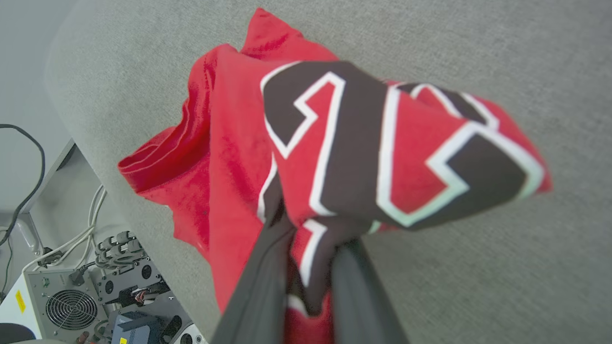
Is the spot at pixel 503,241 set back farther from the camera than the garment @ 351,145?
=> yes
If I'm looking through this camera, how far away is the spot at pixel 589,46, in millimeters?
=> 143 millimeters
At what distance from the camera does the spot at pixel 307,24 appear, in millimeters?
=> 217 millimeters
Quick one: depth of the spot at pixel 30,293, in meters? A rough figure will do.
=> 0.56 meters
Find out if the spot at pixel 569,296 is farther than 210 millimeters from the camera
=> no
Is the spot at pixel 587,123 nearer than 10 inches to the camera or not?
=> yes
